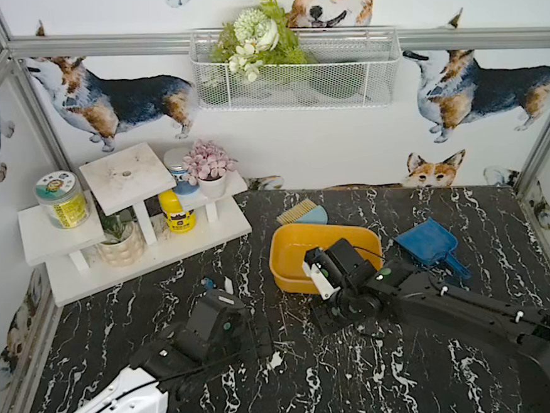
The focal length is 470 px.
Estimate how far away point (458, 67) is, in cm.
102.4
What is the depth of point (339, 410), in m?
0.876
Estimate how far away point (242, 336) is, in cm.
73.8
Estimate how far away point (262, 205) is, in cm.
121.2
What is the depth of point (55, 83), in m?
1.021
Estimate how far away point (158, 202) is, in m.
1.069
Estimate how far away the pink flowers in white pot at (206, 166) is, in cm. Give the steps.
Endpoints: (186, 154), (225, 179)
Real span ≈ 9.5 cm
Span in pixels = √((225 − 186)² + (179 − 154)²) = 46 px
Depth = focal length × real span ÷ span in pixels = 470 × 9.5 ÷ 46 = 97.1 cm
